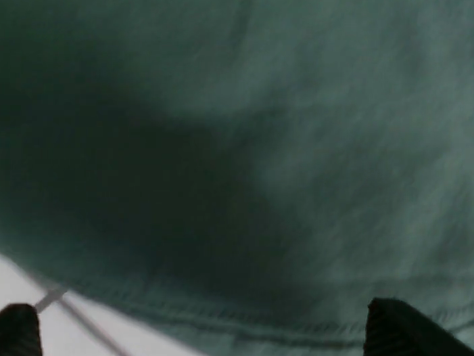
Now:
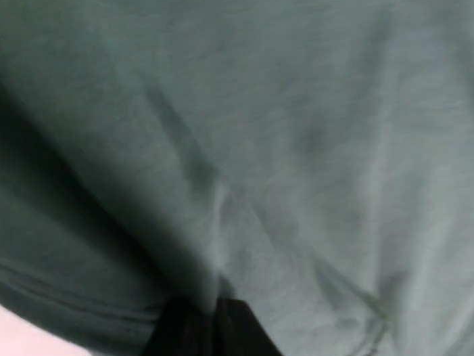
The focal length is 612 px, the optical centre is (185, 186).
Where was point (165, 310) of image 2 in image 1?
on the gripper
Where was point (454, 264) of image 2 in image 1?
out of view
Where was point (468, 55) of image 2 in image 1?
out of view
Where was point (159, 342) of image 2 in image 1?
on the gripper
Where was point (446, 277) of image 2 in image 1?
out of view
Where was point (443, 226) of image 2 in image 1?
out of view
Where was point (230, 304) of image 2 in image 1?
on the gripper
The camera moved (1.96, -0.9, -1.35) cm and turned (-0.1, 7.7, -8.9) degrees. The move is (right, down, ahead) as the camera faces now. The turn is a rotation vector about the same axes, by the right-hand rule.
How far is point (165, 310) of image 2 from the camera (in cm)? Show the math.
Match in image 1: it moves with the camera, so can't triangulate
Estimated depth ≈ 10.9 cm
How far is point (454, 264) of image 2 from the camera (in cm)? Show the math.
Match in image 1: out of view, so can't triangulate
Estimated depth ≈ 20.0 cm
